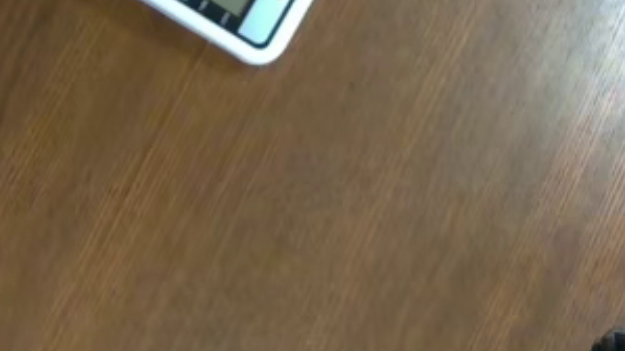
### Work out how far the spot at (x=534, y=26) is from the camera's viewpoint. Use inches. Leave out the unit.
12.4

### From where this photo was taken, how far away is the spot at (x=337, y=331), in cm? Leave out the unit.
30.5

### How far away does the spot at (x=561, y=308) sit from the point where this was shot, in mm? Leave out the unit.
319

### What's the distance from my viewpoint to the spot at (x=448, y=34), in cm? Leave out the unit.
31.0

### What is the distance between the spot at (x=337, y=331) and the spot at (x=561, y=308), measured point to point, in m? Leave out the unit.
0.103

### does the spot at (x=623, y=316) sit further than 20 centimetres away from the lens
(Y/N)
Y

